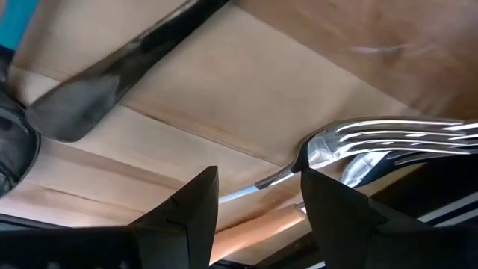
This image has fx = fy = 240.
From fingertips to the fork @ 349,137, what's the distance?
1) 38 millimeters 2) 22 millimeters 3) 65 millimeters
1

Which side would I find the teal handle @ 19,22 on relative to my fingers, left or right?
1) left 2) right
1

